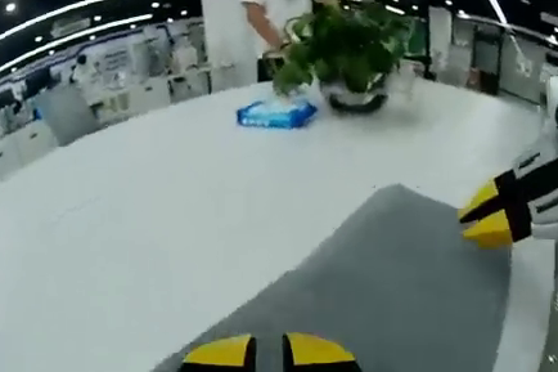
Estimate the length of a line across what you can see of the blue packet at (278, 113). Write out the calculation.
True size ≈ 18.9 cm
Edge pixels: (236, 119), (317, 109)
Size in pixels = √((317 - 236)² + (119 - 109)²) = 82 px
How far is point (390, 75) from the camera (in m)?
0.57
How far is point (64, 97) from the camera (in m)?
1.23
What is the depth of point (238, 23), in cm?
268.9
